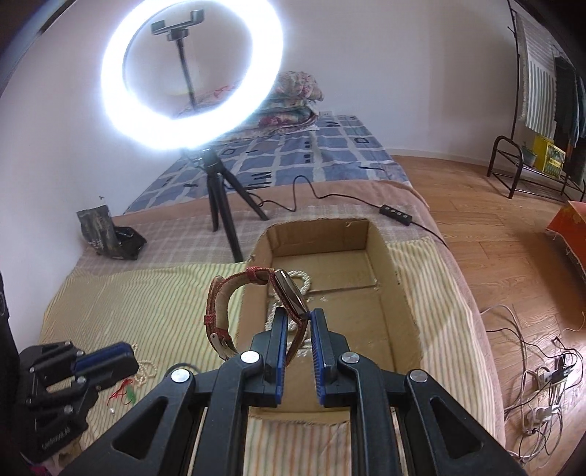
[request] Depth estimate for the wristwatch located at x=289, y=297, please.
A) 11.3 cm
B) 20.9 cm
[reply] A) 11.3 cm
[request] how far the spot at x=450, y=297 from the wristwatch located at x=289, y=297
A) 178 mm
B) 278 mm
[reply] B) 278 mm
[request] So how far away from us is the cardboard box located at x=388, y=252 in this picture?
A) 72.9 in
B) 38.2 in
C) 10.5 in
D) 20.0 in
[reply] C) 10.5 in
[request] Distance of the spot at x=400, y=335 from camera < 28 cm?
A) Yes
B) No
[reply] A) Yes
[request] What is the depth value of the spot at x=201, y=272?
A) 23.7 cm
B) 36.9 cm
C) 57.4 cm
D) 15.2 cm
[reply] B) 36.9 cm
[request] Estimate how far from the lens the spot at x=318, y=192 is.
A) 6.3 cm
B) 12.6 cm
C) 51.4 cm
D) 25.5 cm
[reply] C) 51.4 cm
